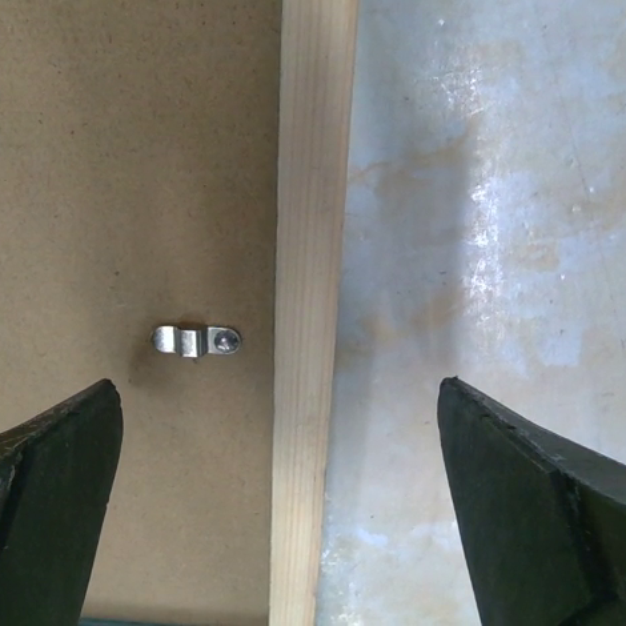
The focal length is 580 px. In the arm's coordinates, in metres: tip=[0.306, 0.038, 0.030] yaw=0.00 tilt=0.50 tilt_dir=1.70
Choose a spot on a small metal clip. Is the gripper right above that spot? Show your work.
Small metal clip: pixel (187, 340)
Spot straight below the gripper: (279, 387)
Offset right in the image ≈ -0.026 m
Offset up in the image ≈ 0.008 m
Image right, in the arm's axes = (cos(yaw), sin(yaw)) = (cos(0.00), sin(0.00)) = (1.000, 0.000)
Image up, in the arm's axes = (-sin(yaw), cos(yaw)) = (0.000, 1.000)
Move = offset right * image right + offset up * image up = -0.026 * (1.000, 0.000) + 0.008 * (0.000, 1.000) = (-0.026, 0.008) m
New position = tip + move = (0.306, 0.038) + (-0.026, 0.008) = (0.280, 0.046) m
Length of the move = sqrt((-0.026)^2 + 0.008^2) = 0.027 m
Lined up (within 0.02 m)? 0.027 >= 0.02, so no
